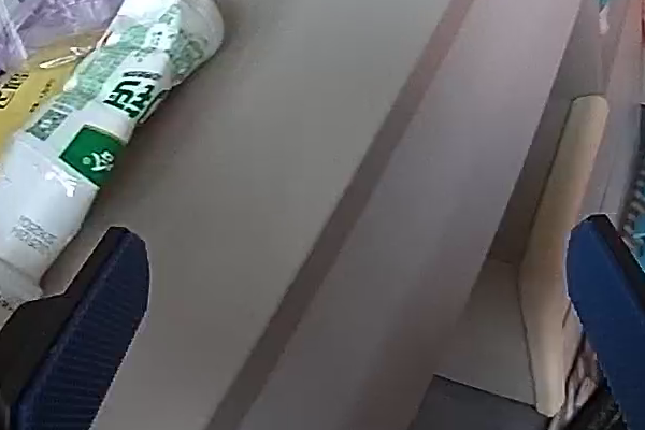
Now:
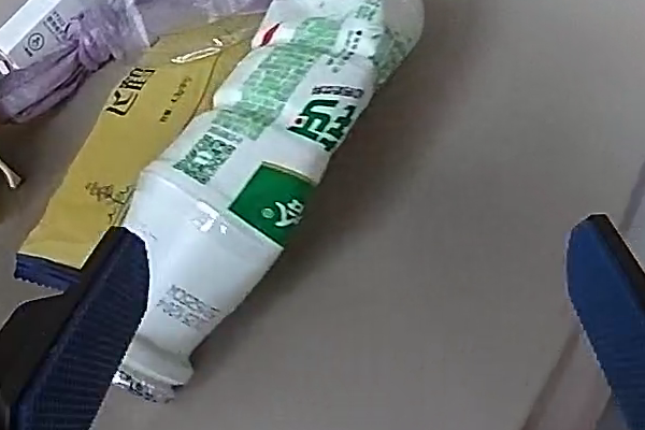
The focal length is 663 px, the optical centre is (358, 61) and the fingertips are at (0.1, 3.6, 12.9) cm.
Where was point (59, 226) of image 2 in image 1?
out of view
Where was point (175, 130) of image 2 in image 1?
[35, 112]
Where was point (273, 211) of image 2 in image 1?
[90, 159]
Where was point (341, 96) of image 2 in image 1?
[142, 78]
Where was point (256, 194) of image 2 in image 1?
[79, 146]
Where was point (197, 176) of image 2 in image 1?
[40, 136]
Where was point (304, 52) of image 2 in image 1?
[122, 49]
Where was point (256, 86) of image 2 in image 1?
[87, 74]
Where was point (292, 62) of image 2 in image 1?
[113, 56]
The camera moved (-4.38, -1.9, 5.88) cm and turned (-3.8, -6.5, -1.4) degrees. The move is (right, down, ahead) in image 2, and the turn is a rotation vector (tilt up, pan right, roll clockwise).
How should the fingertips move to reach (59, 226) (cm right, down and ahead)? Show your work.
In image 1: out of view, so can't triangulate
Depth: about 18.8 cm
Right of the camera: about -9.3 cm
Down from the camera: about 5.2 cm
From the fingertips = (right, down, depth) - fingertips = (-9.3, 5.2, 18.8) - (0.1, 3.6, 12.9) = (-9.4, 1.6, 5.9) cm
Between the fingers? no
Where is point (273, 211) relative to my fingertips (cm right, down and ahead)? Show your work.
In image 1: (90, 159)
Lens distortion: large, but it mostly cancels out here
Corrected for the turn = (90, 159) rotated by (3.8, 6.5, 1.4) degrees = (174, 106)
Shift in y = 106 - 211 = -105 px
Pixels from centre = 106 - 61 = 45 px
Depth = (focal length * move down - pixels from centre * move ahead) / shift = (663 * (-1.9) - 45 * 5.88) / (-105) = (-1259.7 - 264.6) / (-105) = -1524.3 / (-105) = 14.5 cm
Right of the camera = (x - centre x) * depth / focal length = (273 - 358) * 14.5 / 663 = -1.9 cm
Down from the camera = (y - centre y) * depth / focal length = (211 - 61) * 14.5 / 663 = 3.3 cm
From the fingertips = (right, down, depth) - fingertips = (-1.9, 3.3, 14.5) - (0.1, 3.6, 12.9) = (-2.0, -0.3, 1.6) cm
Between the fingers? no
